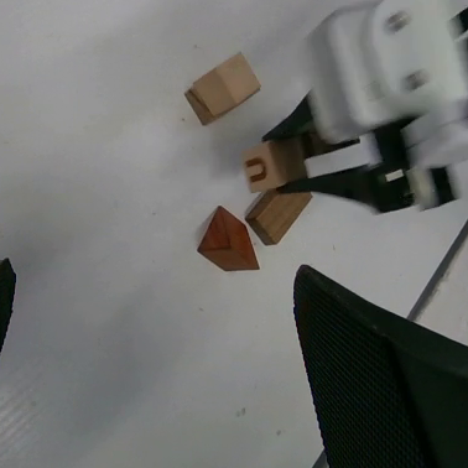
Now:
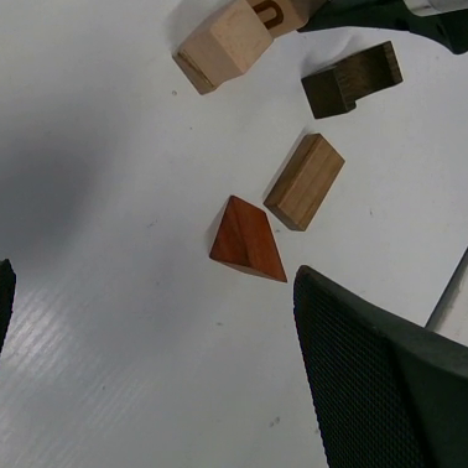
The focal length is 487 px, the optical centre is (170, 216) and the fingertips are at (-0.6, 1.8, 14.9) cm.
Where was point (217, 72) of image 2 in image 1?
[217, 103]
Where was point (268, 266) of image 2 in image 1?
[246, 258]
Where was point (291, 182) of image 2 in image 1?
[267, 203]
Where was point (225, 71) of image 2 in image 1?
[224, 102]
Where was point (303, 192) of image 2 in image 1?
[277, 213]
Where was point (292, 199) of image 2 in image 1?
[268, 215]
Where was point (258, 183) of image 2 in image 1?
[241, 202]
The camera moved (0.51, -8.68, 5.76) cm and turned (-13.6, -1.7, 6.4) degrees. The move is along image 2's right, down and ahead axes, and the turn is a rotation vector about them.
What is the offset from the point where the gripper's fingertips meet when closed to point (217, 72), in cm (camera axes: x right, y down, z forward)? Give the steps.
Match in image 1: (217, 103)
Lens distortion: small
With the camera's turn undone = (217, 103) rotated by (13.6, 1.7, -6.4) degrees = (216, -35)
Disparity in y = -35 − 72 = -107 px
Pixels from centre = -35 − 216 = -251 px
Depth = (focal length × move down − pixels from centre × move ahead) ÷ disparity = (487 × (-8.68) − (-251) × 5.76) ÷ (-107) = (-4227.16 − (-1445.76)) ÷ (-107) = -2781.4 ÷ (-107) = 26.0 cm
Right of the camera = (x − centre x) × depth ÷ focal length = (217 − 170) × 26.0 ÷ 487 = 2.5 cm
Down from the camera = (y − centre y) × depth ÷ focal length = (72 − 216) × 26.0 ÷ 487 = -7.7 cm
Offset = (right, down, depth) − fingertips = (2.5, -7.7, 26.0) − (-0.6, 1.8, 14.9) = (3.1, -9.5, 11.1) cm
Would the fingertips close on that exact spot? no
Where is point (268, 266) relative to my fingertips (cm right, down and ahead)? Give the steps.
Match in image 1: (246, 258)
Lens distortion: small
With the camera's turn undone = (246, 258) rotated by (13.6, 1.7, -6.4) degrees = (259, 132)
Disparity in y = 132 − 266 = -134 px
Pixels from centre = 132 − 216 = -84 px
Depth = (focal length × move down − pixels from centre × move ahead) ÷ disparity = (487 × (-8.68) − (-84) × 5.76) ÷ (-134) = (-4227.16 − (-483.84)) ÷ (-134) = -3743.32 ÷ (-134) = 27.9 cm
Right of the camera = (x − centre x) × depth ÷ focal length = (268 − 170) × 27.9 ÷ 487 = 5.6 cm
Down from the camera = (y − centre y) × depth ÷ focal length = (266 − 216) × 27.9 ÷ 487 = 2.9 cm
Offset = (right, down, depth) − fingertips = (5.6, 2.9, 27.9) − (-0.6, 1.8, 14.9) = (6.2, 1.1, 13.0) cm
Would the fingertips close on that exact spot? no
